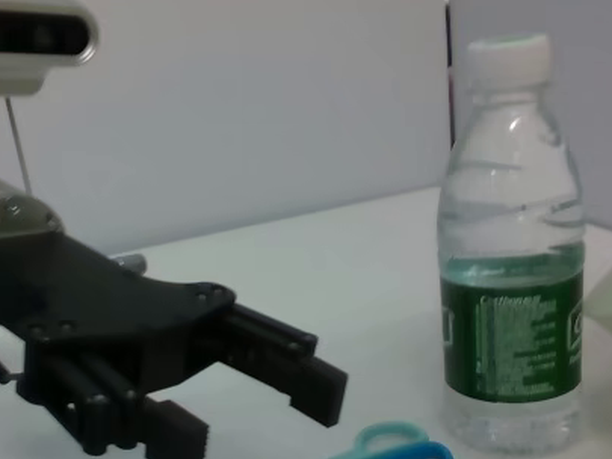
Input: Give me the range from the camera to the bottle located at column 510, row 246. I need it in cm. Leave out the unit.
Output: 37.0
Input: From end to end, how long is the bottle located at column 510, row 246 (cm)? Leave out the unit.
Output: 17.3
